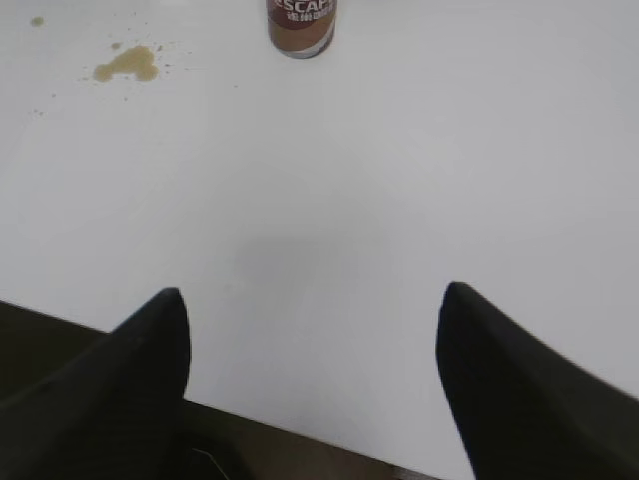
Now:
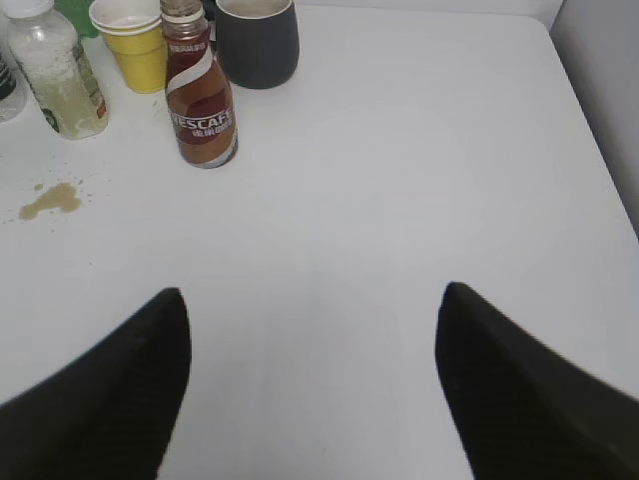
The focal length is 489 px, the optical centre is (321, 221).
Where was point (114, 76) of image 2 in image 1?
out of view
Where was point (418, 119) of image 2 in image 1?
[551, 40]
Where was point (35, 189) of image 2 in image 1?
[112, 48]
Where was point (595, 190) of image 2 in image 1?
out of view
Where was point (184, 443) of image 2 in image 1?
[228, 348]
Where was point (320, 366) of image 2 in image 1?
[376, 305]
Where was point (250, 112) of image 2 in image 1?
out of view
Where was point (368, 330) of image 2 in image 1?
[435, 279]
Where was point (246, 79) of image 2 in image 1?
out of view
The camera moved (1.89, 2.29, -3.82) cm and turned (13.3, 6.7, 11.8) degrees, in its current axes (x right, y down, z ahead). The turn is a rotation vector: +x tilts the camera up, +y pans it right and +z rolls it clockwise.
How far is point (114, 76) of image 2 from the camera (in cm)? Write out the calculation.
Same point in image 1: out of view, so can't triangulate
Depth by eye ≈ 54.0 cm
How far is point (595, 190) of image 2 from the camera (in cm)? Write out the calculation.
Same point in image 1: out of view, so can't triangulate
Depth by eye ≈ 46.1 cm
